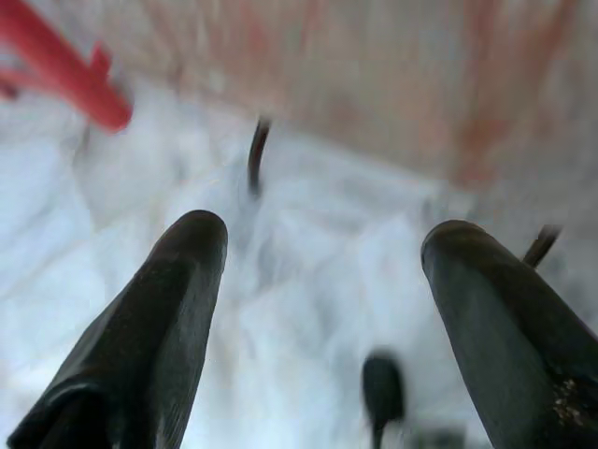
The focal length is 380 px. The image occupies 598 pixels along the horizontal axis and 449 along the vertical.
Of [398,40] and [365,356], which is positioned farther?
[365,356]

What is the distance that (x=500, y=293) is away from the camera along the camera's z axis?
72 mm

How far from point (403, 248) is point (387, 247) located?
0.098ft

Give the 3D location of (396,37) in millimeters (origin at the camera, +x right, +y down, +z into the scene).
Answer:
(64, -124, 246)

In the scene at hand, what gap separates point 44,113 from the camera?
2.901ft

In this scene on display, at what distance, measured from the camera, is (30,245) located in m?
0.826

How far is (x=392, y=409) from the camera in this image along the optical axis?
0.636 meters

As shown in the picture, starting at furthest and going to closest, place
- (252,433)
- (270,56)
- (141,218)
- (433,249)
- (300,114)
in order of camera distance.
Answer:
(141,218), (252,433), (300,114), (270,56), (433,249)

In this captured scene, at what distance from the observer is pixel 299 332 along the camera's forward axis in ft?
2.300

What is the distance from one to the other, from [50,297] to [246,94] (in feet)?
2.185

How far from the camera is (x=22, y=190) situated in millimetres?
854

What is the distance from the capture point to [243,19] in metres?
0.300

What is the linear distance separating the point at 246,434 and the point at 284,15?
658 mm

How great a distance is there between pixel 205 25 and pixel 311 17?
117 millimetres

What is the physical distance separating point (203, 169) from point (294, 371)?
1.473 feet

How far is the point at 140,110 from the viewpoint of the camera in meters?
0.862

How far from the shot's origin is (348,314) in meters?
0.699

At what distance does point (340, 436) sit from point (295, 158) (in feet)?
1.739

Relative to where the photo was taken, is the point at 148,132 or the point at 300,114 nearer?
the point at 300,114

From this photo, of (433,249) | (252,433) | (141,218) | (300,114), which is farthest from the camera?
(141,218)

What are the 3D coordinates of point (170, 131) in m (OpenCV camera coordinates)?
(-0.286, -0.213, 0.841)

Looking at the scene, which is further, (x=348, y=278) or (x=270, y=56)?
(x=348, y=278)

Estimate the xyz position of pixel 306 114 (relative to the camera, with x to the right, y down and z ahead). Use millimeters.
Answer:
(8, -117, 394)
